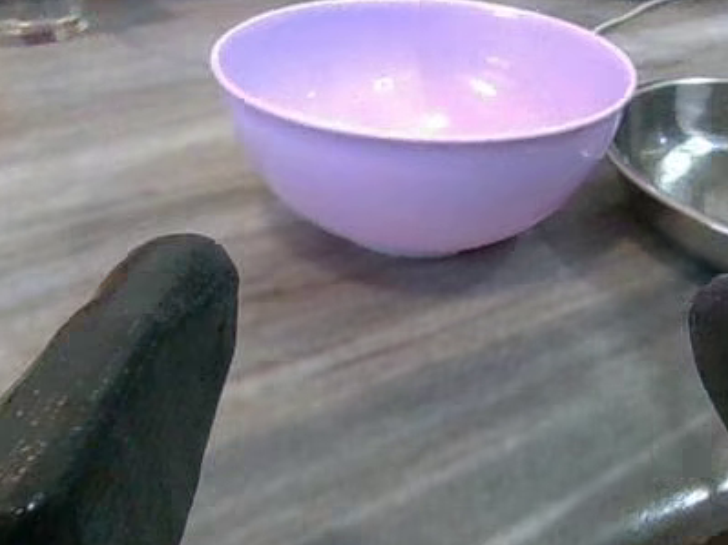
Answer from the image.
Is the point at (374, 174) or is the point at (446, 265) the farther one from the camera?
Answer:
The point at (446, 265)
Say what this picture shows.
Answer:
A purple bowl sits on a streaky grey surface beside a shiny metal dish, with dark gripper fingers at the left and right edges.
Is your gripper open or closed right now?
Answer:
My gripper is open, with a wide gap between its two dark fingers.
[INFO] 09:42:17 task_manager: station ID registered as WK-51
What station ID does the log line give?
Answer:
The station ID in the log line is WK-51.
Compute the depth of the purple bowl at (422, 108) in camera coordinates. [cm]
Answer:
30.4 centimeters
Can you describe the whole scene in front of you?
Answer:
A glossy purple bowl stands on a grey, wood-grain-like surface, with a shiny metal dish partly in view to its right. Part of a clear, glassy-looking object shows in the top left corner, and a thin pale line like a cable or wire runs at the top right. Two dark gripper fingers reach in from the left and right edges.
